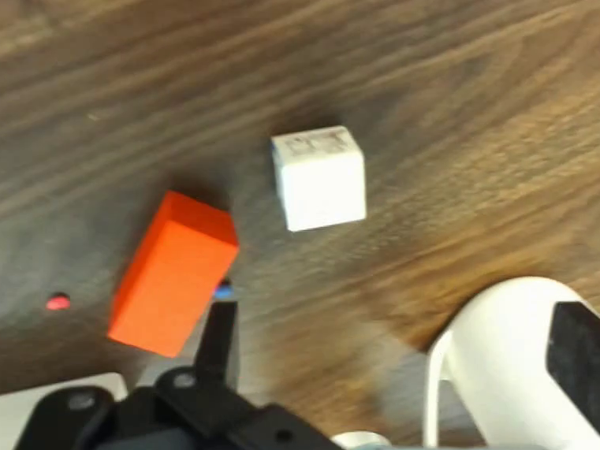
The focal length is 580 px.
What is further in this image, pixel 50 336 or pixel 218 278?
pixel 50 336

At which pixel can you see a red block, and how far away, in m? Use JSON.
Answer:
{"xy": [173, 275], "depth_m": 0.226}

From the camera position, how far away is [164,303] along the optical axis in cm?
23.2

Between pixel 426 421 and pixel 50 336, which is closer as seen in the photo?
pixel 50 336

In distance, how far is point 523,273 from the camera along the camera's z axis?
0.308 m

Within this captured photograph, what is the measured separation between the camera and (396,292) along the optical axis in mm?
296

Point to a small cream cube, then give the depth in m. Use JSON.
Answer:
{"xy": [322, 180], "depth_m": 0.222}

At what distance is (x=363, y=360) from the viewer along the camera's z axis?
316 millimetres

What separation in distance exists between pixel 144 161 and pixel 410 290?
14.8cm

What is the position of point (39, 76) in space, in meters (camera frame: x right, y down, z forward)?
(-0.093, -0.053, 0.208)

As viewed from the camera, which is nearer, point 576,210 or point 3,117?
point 3,117

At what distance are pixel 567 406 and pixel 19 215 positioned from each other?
0.247 m

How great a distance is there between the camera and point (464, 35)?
0.775 ft

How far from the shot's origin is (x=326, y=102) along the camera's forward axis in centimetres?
23.7

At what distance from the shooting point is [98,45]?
0.681ft

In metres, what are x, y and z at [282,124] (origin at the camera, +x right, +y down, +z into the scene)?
(-0.007, -0.041, 0.238)

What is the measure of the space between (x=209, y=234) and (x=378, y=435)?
19.2 centimetres

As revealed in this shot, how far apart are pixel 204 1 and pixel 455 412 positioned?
27.1 cm

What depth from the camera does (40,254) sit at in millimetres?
243
